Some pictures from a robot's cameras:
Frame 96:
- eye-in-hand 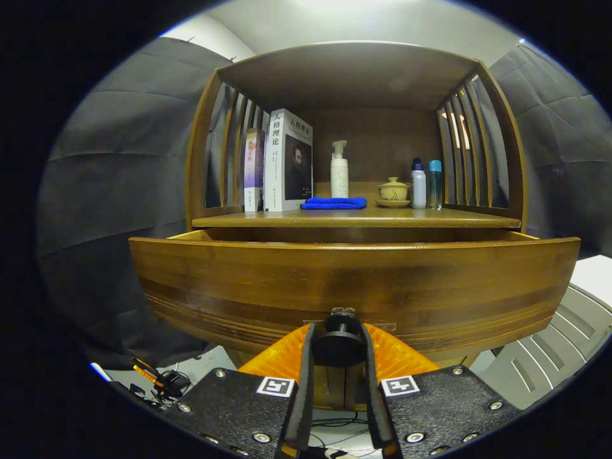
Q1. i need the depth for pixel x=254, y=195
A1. About 0.488 metres

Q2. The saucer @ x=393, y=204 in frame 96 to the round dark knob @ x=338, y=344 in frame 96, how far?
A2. About 0.420 metres

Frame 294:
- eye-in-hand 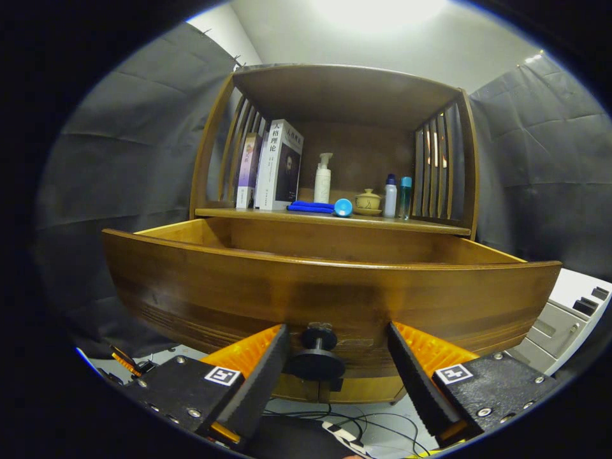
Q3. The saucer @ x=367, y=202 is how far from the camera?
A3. About 0.550 metres

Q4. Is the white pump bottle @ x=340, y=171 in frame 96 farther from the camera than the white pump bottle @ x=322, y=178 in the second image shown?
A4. No

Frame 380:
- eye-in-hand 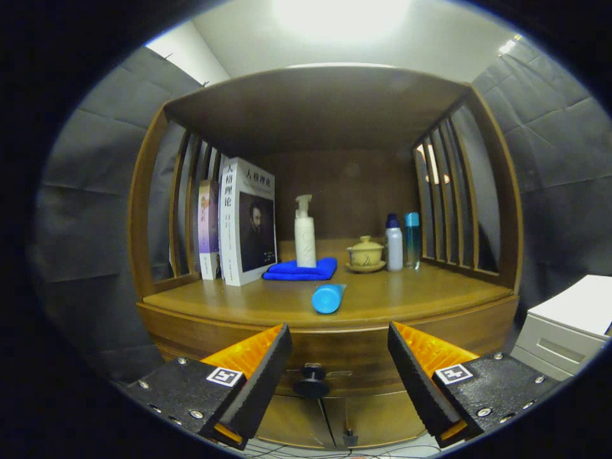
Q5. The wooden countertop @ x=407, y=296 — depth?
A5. About 0.241 metres

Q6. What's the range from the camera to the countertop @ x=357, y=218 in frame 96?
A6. About 0.261 metres

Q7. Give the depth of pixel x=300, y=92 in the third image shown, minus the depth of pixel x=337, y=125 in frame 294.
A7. -0.368 metres

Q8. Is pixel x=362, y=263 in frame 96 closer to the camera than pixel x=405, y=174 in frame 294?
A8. Yes

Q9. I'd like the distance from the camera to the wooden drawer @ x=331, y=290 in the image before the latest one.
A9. About 0.142 metres

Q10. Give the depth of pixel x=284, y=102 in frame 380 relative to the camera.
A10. About 0.325 metres

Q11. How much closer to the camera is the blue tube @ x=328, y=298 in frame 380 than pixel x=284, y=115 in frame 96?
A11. 0.197 metres

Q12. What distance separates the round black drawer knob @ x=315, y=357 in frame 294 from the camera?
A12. About 0.110 metres

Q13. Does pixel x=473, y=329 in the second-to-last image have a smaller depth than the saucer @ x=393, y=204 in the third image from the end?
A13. Yes

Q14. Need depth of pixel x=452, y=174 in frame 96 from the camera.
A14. About 0.445 metres

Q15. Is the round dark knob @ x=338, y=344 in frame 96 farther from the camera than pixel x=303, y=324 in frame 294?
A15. No

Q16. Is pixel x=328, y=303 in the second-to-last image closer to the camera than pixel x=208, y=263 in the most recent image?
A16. Yes

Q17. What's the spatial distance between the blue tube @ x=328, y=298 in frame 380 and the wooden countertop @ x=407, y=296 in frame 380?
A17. About 0.117 metres

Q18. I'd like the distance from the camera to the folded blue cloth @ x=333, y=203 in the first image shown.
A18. About 0.466 metres

